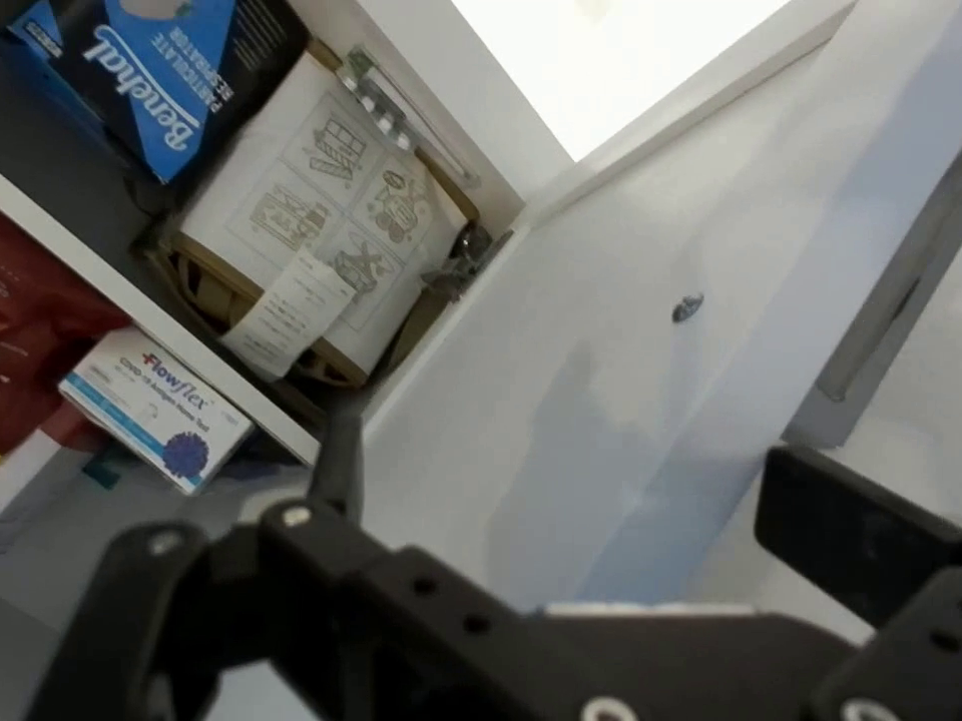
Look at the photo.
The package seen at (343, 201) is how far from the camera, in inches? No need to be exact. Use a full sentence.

The distance from the camera to the package seen at (343, 201) is 22 inches.

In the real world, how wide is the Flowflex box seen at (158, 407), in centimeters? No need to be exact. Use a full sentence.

The estimated width of the Flowflex box seen at (158, 407) is 7 centimeters.

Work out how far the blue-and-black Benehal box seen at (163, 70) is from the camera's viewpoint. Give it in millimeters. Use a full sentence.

Seen from the camera, the blue-and-black Benehal box seen at (163, 70) lies at a depth of 507 millimeters.

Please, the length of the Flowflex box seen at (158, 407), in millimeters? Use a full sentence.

Physically, the Flowflex box seen at (158, 407) is about 117 millimeters in length.

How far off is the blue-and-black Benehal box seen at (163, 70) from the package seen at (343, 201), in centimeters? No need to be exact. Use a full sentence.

Measured point to point, the package seen at (343, 201) and the blue-and-black Benehal box seen at (163, 70) are 15 centimeters apart.

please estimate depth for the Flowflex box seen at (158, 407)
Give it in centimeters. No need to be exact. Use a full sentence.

Relative to the camera, the Flowflex box seen at (158, 407) sits at a depth of 50 centimeters.

